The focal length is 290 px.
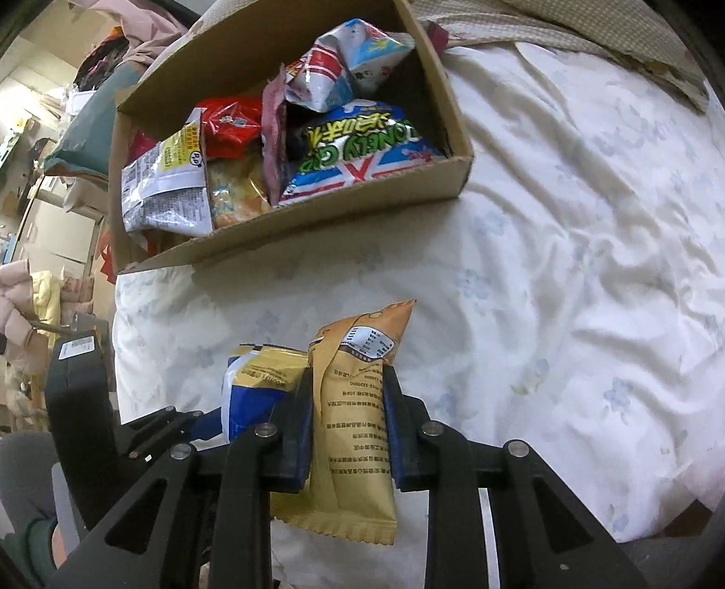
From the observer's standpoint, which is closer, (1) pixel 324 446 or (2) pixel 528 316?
(1) pixel 324 446

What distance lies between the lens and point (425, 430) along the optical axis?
2.97 inches

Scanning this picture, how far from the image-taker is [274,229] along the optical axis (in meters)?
0.20

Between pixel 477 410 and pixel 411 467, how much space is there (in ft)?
0.34

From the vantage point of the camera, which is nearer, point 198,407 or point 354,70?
point 354,70

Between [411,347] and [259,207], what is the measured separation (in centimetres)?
15.7

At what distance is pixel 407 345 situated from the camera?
178mm

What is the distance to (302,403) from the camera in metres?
0.09

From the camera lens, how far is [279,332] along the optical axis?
0.21 meters

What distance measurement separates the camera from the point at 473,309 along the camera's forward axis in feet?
0.55

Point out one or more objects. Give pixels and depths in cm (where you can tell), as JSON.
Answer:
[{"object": "cardboard box", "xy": [314, 217]}, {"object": "tan snack packet", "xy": [360, 347], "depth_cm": 11.8}, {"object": "flowered quilt", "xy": [592, 273], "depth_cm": 13.4}]

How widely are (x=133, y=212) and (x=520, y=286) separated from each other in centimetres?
26.9

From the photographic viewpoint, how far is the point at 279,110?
15.2cm

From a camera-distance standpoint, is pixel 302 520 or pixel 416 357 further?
pixel 416 357

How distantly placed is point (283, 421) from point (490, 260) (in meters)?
0.15

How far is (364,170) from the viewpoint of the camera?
0.16m

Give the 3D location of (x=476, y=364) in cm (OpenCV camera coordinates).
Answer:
(6.8, 4.1, 15.6)

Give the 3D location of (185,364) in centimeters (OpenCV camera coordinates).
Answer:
(-17.5, 6.8, 23.7)
